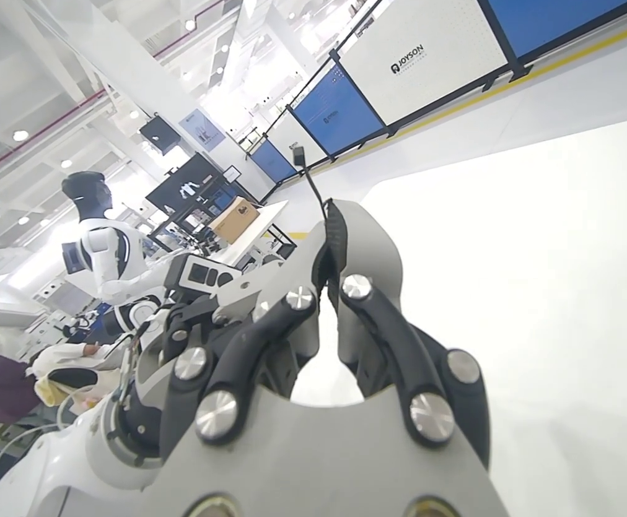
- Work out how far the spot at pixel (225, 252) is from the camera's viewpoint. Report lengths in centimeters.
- 175.6 centimeters.
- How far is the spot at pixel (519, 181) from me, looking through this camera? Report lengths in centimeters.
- 35.5 centimeters.
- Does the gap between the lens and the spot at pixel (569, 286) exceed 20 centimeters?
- Yes.
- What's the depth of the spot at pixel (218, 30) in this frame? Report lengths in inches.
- 184.7 inches.
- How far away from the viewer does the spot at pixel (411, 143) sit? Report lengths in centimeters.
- 232.4 centimeters.
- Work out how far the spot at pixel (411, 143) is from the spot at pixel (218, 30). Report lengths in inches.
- 185.2 inches.
